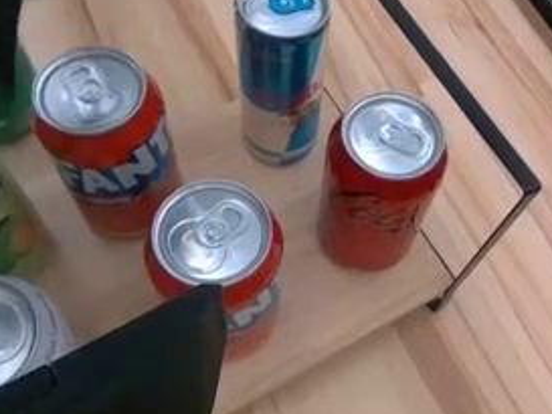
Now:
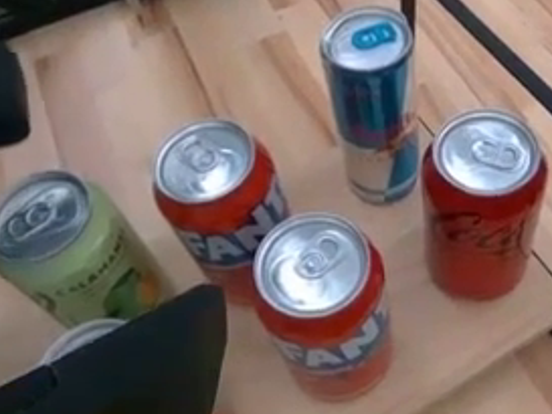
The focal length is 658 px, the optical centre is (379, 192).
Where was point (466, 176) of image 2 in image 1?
[372, 158]
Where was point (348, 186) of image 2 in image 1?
[243, 143]
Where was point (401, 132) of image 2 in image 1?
[306, 99]
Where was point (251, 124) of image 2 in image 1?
[142, 58]
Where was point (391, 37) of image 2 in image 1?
[309, 5]
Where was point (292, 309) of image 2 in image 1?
[188, 277]
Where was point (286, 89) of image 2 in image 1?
[181, 30]
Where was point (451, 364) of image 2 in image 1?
[333, 330]
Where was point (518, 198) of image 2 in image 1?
[418, 184]
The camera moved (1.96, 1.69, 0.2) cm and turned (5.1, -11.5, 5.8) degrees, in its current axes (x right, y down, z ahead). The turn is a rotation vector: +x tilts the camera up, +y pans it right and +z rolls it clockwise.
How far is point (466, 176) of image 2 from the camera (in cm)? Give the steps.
In image 1: (372, 158)
Lens distortion: small
With the camera's turn undone = (372, 158) rotated by (-5.1, 11.5, -5.8) degrees = (505, 211)
Disparity in x = 505 - 466 = 39 px
Pixels from centre = 505 - 379 = 126 px
Depth = (focal length * move right - pixels from centre * move ahead) / disparity = (658 * 1.96 - 126 * 0.2) / 39 = (1289.68 - 25.2) / 39 = 1264.48 / 39 = 32.4 cm
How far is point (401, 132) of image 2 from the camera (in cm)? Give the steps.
In image 1: (306, 99)
Lens distortion: small
With the camera's turn undone = (306, 99) rotated by (-5.1, 11.5, -5.8) degrees = (432, 160)
Disparity in x = 432 - 401 = 31 px
Pixels from centre = 432 - 379 = 53 px
Depth = (focal length * move right - pixels from centre * move ahead) / disparity = (658 * 1.96 - 53 * 0.2) / 31 = (1289.68 - 10.6) / 31 = 1279.08 / 31 = 41.3 cm
